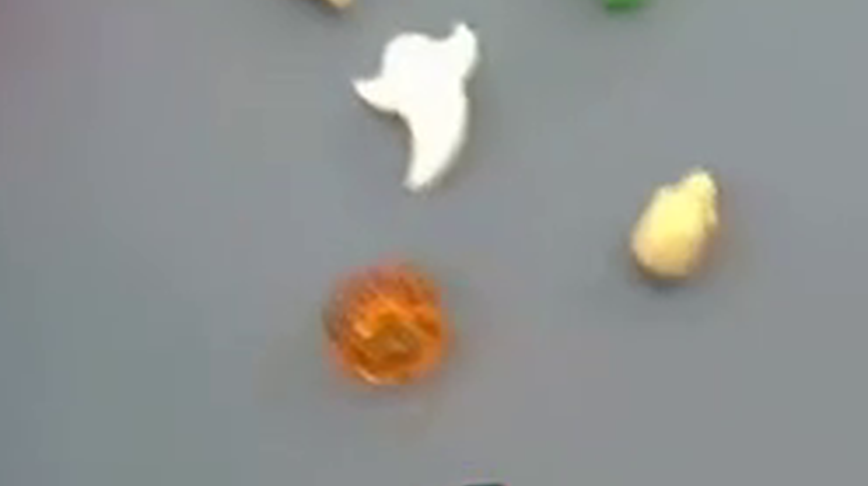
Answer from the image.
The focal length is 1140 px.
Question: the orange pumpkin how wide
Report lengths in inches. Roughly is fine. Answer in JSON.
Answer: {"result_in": 1}

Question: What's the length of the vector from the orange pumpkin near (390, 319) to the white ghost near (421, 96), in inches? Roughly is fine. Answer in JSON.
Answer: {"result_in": 2}

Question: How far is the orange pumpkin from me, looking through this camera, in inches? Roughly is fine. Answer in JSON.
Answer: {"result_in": 9}

